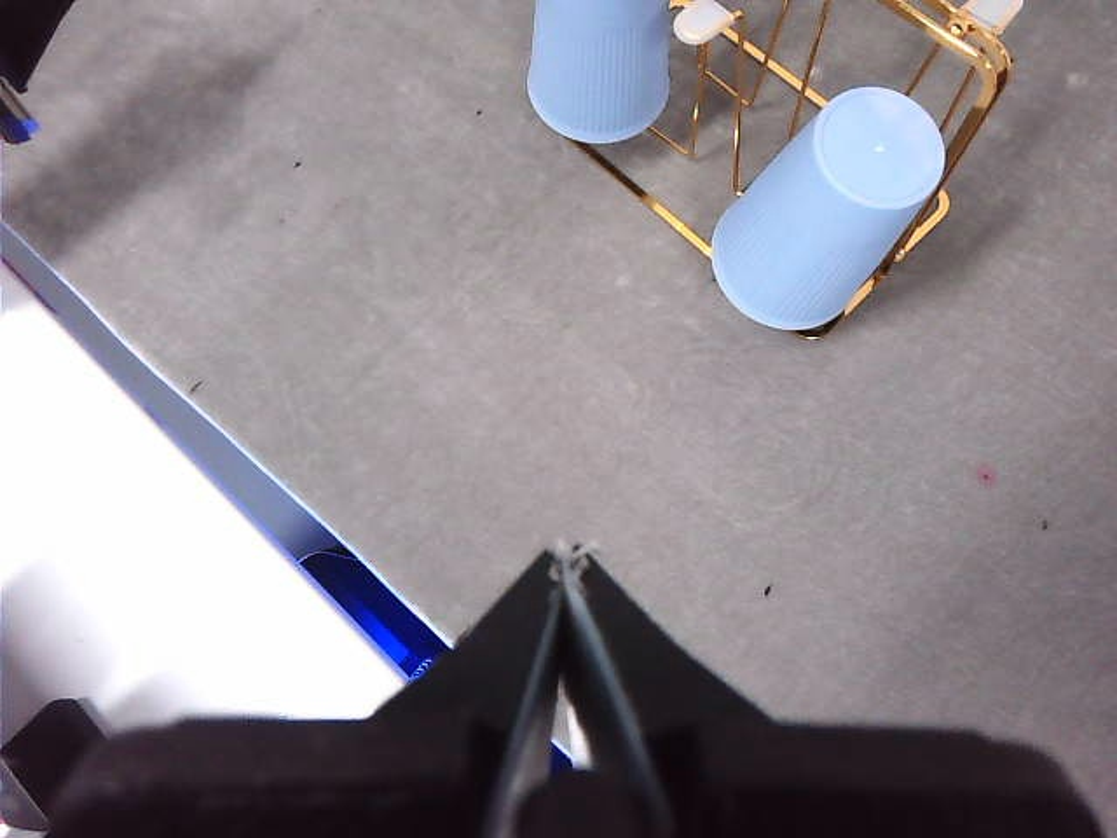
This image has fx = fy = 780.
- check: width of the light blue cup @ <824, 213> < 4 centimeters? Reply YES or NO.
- NO
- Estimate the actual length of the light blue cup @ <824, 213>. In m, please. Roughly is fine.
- 0.12 meters
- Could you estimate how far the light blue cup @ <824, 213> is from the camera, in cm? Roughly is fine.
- 33 centimeters
